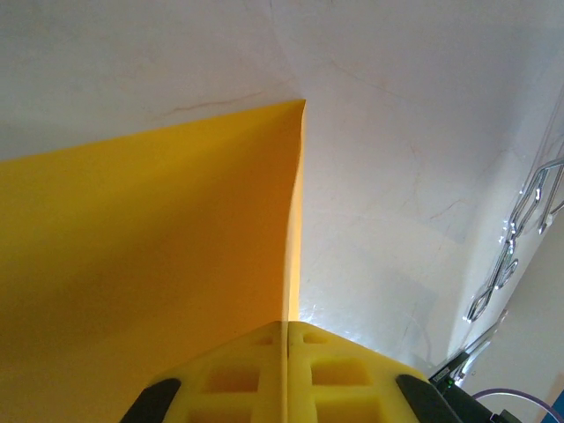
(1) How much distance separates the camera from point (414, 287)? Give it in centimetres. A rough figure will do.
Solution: about 24 cm
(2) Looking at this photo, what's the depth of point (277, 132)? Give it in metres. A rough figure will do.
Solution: about 0.10 m
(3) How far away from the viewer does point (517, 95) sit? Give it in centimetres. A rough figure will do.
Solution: about 21 cm
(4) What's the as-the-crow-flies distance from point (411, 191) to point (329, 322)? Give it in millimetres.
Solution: about 77 mm
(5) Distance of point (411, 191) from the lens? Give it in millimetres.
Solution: about 170 mm
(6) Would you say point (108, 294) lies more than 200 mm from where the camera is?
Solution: no
